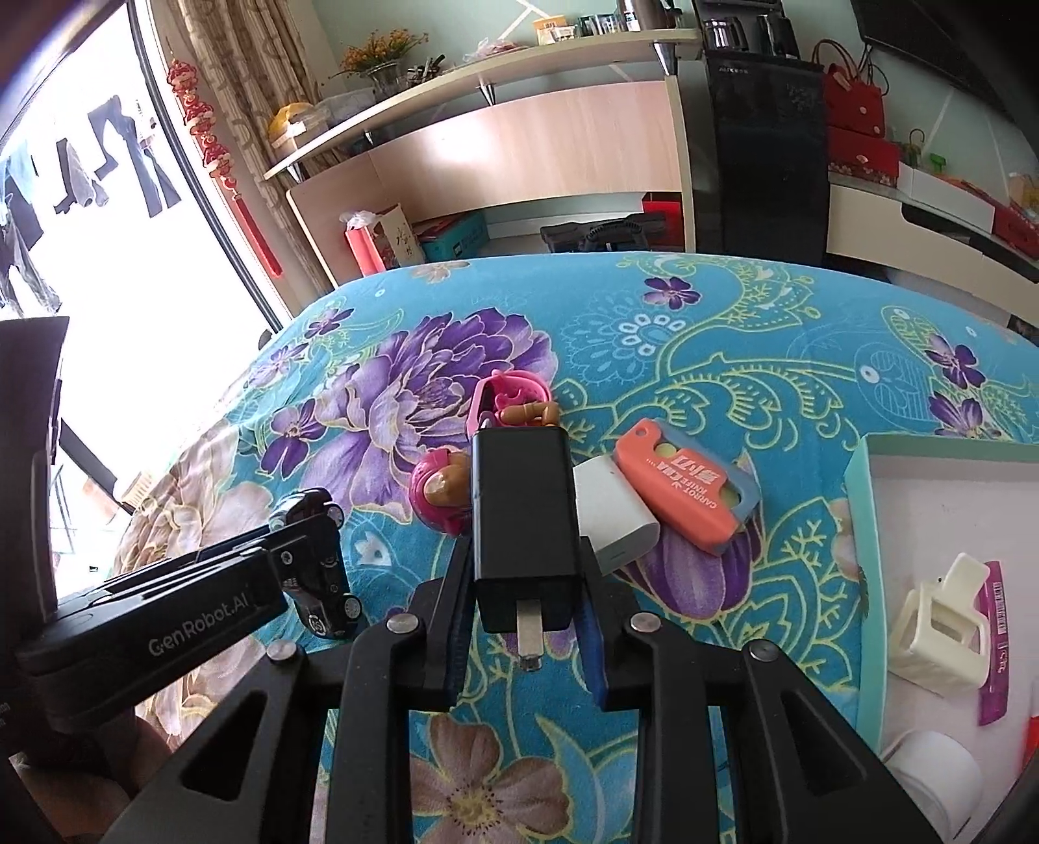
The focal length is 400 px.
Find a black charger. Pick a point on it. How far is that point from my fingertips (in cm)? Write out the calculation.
Where the fingertips would meet: at (520, 556), depth ≈ 12.9 cm
Black charger: at (525, 511), depth ≈ 9.9 cm
Forward = object depth - fingertip depth = 9.9 - 12.9 = -3.0 cm
Right of the fingertips ≈ 0.1 cm
Down from the fingertips ≈ -2.0 cm
Total distance = √(forward² + right² + down²) = √((-3.0)² + 0.1² + (-2.0)²) = 3.6 cm
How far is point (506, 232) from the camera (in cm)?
157.0
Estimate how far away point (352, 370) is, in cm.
31.9
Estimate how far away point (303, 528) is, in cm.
14.5
